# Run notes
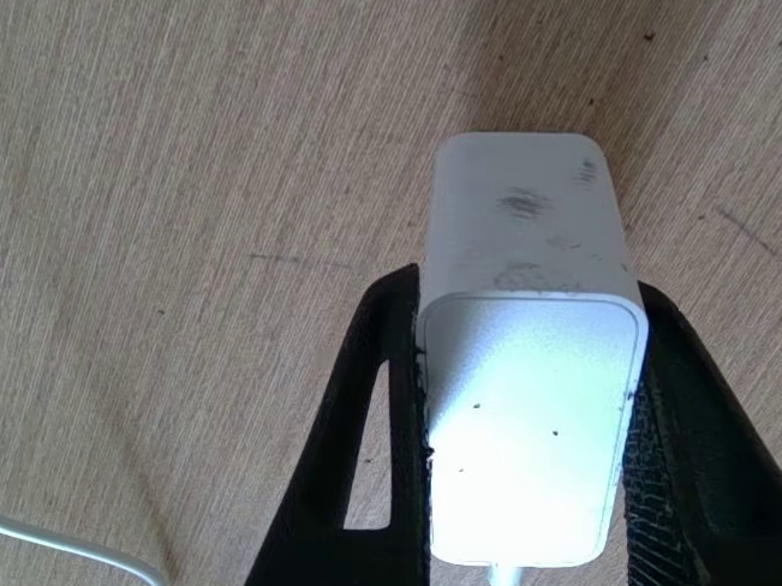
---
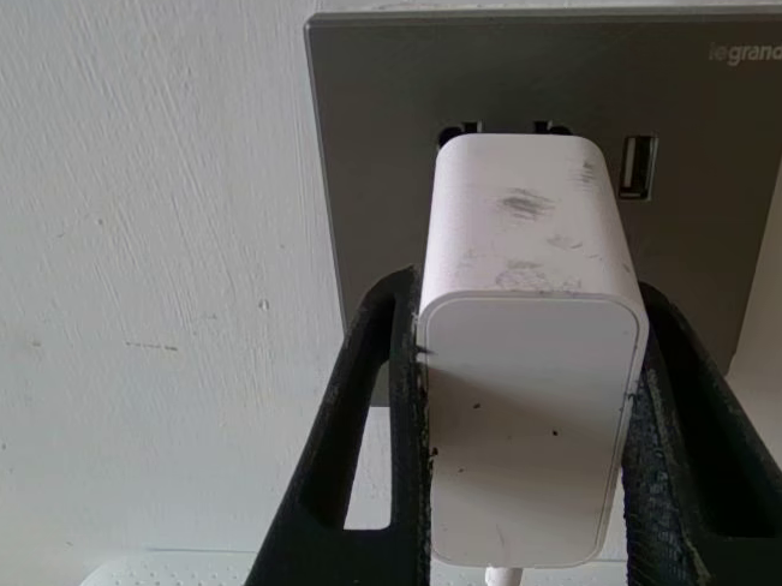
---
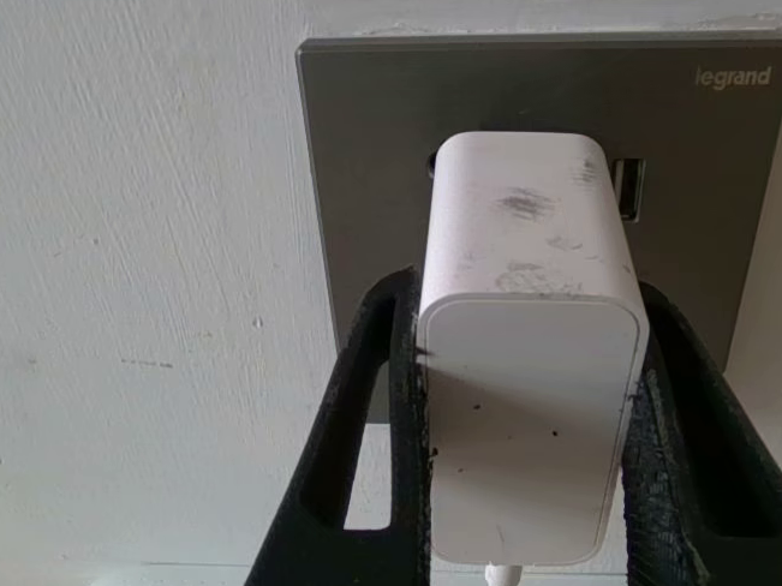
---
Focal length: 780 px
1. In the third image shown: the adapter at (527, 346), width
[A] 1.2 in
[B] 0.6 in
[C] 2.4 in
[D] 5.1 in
A
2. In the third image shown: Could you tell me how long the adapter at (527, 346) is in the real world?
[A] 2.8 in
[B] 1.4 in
A
